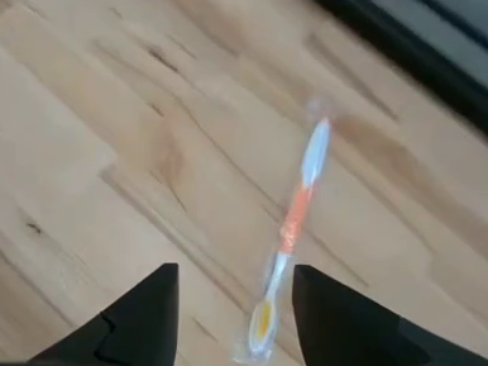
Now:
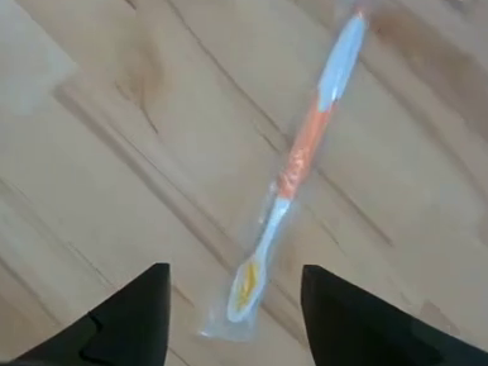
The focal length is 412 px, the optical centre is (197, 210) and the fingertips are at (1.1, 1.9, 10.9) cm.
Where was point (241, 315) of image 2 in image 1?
[259, 348]
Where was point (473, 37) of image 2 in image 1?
[404, 135]
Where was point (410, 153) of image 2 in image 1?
[372, 218]
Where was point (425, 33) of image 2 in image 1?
[372, 132]
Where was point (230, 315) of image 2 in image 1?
[250, 349]
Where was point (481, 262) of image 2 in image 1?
[436, 299]
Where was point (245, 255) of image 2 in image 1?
[258, 300]
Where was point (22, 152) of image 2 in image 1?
[75, 222]
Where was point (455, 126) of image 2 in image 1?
[400, 197]
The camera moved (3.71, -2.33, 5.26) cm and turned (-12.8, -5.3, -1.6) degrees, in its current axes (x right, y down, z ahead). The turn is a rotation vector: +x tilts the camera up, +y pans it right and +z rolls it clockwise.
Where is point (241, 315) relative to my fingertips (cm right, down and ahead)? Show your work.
Match in image 1: (259, 348)
Lens distortion: small
Corrected for the turn = (259, 348) rotated by (12.8, 5.3, 1.6) degrees = (292, 255)
Parallax in y = 255 - 315 = -60 px
Pixels from centre = 255 - 210 = 45 px
Depth = (focal length × move down - pixels from centre × move ahead) / parallax = (412 × (-2.33) - 45 × 5.26) / (-60) = (-959.96 - 236.7) / (-60) = -1196.66 / (-60) = 19.9 cm
Right of the camera = (x - centre x) × depth / focal length = (241 - 197) × 19.9 / 412 = 2.1 cm
Down from the camera = (y - centre y) × depth / focal length = (315 - 210) × 19.9 / 412 = 5.1 cm
Offset = (right, down, depth) - fingertips = (2.1, 5.1, 19.9) - (1.1, 1.9, 10.9) = (1.0, 3.2, 9.0) cm
Between the fingers? no
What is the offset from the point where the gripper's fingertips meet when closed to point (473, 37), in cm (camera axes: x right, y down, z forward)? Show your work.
Match in image 1: (404, 135)
Lens distortion: small
Corrected for the turn = (404, 135) rotated by (12.8, 5.3, 1.6) degrees = (475, 34)
Parallax in y = 34 - 37 = -3 px, too small to triangulate
Depth ≈ 23.2 cm
Right of the camera ≈ 15.7 cm
Down from the camera ≈ -9.9 cm
Offset = (right, down, depth) - fingertips = (15.7, -9.9, 23.2) - (1.1, 1.9, 10.9) = (14.6, -11.8, 12.3) cm
Between the fingers? no
